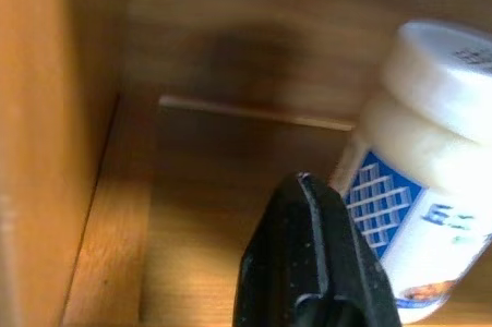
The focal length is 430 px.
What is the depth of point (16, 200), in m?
0.073
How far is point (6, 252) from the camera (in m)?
0.073
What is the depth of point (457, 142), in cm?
12.4
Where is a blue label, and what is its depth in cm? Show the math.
Pixel: (380, 197)
Edge pixels: (349, 189), (402, 220)
Size in pixels = √((402 − 349)² + (220 − 189)²) = 61 px
Actual size ≈ 2.1 cm
Depth = focal length × actual size ÷ size in pixels = 430 × 2.1 ÷ 61 = 14.8 cm
